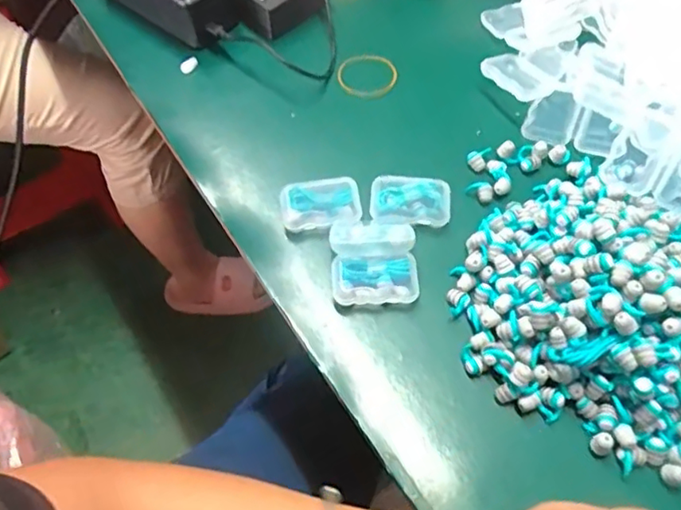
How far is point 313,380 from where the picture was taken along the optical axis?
0.56 m

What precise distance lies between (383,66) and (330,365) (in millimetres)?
262

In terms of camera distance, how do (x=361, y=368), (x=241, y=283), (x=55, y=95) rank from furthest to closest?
1. (x=241, y=283)
2. (x=55, y=95)
3. (x=361, y=368)

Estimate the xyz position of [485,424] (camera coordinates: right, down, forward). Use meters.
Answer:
(0.085, 0.100, 0.349)

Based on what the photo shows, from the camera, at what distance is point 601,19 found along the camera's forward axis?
0.46 meters

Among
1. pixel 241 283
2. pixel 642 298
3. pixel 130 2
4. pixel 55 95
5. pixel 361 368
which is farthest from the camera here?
pixel 241 283

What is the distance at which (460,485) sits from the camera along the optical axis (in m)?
0.33

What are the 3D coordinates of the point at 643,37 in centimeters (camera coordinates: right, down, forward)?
(22.9, -16.5, 44.8)

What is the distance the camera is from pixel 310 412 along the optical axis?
1.818 ft

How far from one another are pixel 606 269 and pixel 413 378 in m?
0.13

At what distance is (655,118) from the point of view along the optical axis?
16.39 inches

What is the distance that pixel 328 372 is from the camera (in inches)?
14.40

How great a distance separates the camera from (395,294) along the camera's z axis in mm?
378

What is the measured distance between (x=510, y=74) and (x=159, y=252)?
75.5cm

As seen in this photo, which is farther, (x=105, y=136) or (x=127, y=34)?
(x=105, y=136)

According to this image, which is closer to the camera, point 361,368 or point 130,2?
point 361,368

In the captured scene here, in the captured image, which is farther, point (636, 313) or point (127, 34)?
point (127, 34)

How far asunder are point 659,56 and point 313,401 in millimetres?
403

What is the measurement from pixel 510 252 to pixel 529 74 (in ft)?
0.59

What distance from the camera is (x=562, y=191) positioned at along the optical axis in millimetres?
409

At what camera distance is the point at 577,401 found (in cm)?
34.7

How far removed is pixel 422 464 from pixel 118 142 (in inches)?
27.15

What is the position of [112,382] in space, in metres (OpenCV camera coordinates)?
(-0.427, 0.239, 1.105)
